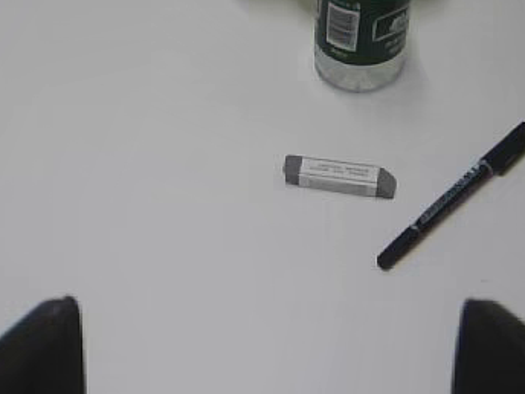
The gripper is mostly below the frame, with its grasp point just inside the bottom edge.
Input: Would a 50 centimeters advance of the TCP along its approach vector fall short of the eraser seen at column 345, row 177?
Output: No.
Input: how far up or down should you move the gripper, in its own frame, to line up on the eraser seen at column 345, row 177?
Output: The up/down move of the end effector in its own frame that lines it up with the eraser seen at column 345, row 177 is 9.3 centimeters down.
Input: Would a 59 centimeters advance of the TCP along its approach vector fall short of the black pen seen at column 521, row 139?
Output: No.
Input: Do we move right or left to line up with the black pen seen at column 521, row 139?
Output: To center on the black pen seen at column 521, row 139, the arm must translate right.
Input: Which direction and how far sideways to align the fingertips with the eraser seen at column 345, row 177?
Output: The lateral shift required before the jaws line up with the eraser seen at column 345, row 177 is 5.1 centimeters right.
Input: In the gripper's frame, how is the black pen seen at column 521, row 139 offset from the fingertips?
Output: The hand-frame displacement from the fingertips to the black pen seen at column 521, row 139 is 15.6 centimeters right, 7.7 centimeters down and 32.0 centimeters forward.
